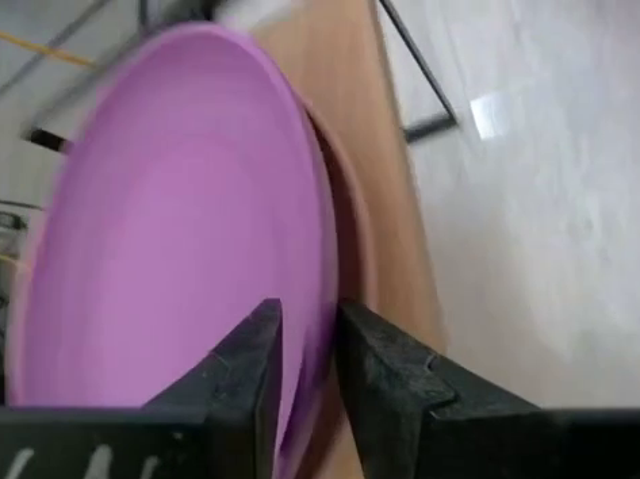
Operator: Tell me how far the end effector's fingertips are from the light pink plate at (357, 222). Use m.
Robot: ~0.040 m
Operator: Give the sideways, vertical and forward/back distances from the fingertips to the purple plate at (175, 232). Use m.
Robot: Left by 0.051 m, then up by 0.000 m, then forward by 0.075 m
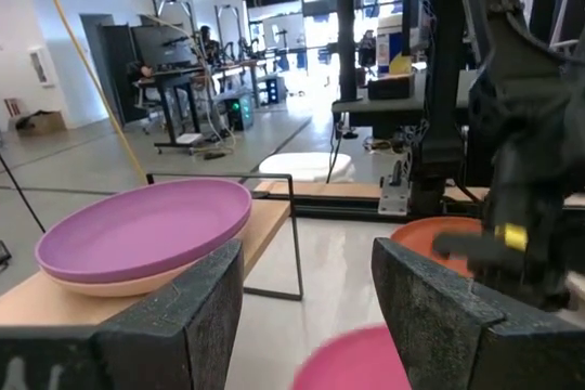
Operator: Tell me how far the end effector's fingertips are from the light pink plate at (137, 284). Use m.
Robot: ~0.192 m
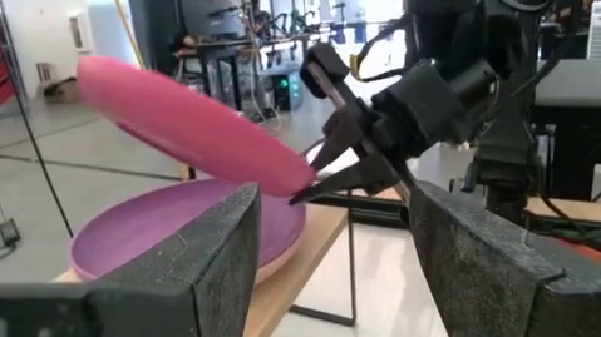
Operator: Tell me how far the end effector's fingertips are from the purple plate at (136, 226). Use m.
Robot: ~0.328 m
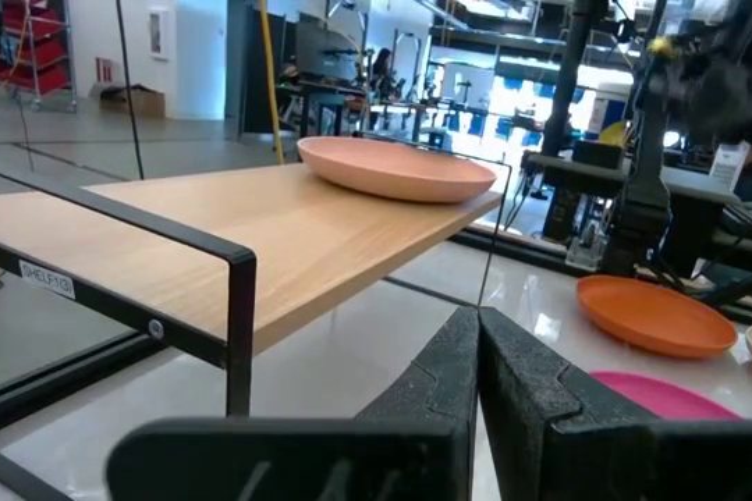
Operator: Tell me how far the end effector's fingertips are from the small white label at (49, 283). Use m.
Robot: ~0.194 m
